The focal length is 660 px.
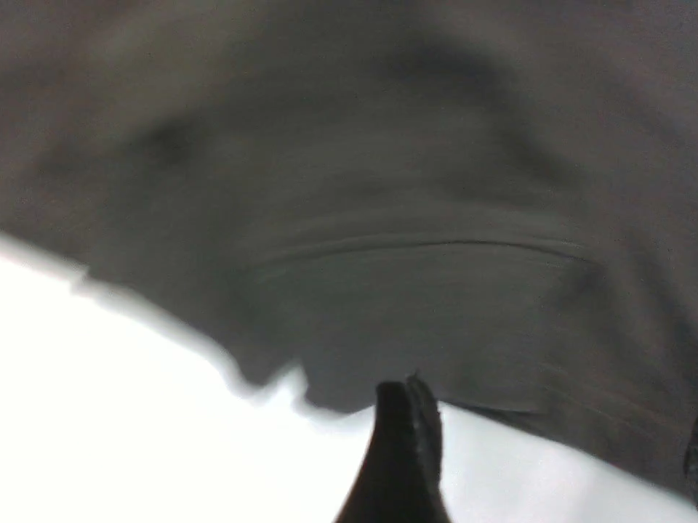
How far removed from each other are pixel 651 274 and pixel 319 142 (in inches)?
4.37

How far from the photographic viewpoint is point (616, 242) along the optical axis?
206mm

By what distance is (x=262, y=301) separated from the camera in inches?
9.23

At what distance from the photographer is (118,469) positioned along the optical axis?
0.866ft

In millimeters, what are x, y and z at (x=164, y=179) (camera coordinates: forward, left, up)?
(230, 65, 29)

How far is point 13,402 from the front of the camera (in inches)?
10.53

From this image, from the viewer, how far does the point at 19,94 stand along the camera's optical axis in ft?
0.760

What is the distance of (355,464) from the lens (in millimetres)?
241

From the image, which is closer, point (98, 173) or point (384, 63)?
point (384, 63)

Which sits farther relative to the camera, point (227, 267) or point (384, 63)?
point (227, 267)

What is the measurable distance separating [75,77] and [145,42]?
3.0cm

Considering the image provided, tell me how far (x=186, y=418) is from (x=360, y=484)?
181 mm

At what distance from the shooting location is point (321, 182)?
219 mm

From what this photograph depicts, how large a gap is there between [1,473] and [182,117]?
17.8 cm

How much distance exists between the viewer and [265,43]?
211 millimetres

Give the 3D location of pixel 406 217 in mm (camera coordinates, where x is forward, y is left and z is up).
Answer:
(217, -19, 14)

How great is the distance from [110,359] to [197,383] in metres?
0.037

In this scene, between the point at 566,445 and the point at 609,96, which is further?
the point at 566,445

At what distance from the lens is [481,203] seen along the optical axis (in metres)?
0.211

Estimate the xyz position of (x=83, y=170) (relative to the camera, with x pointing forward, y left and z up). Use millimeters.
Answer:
(235, 96, 33)

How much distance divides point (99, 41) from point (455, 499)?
0.662 feet
